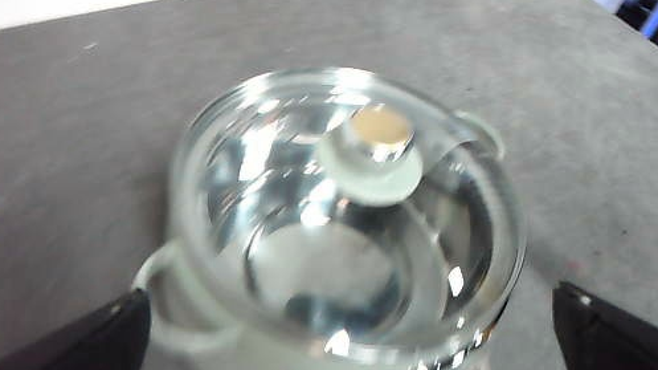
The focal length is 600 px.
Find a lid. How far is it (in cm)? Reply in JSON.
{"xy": [347, 216], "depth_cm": 52.7}
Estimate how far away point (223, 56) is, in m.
0.68
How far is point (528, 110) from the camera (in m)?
0.74
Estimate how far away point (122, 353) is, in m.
0.12
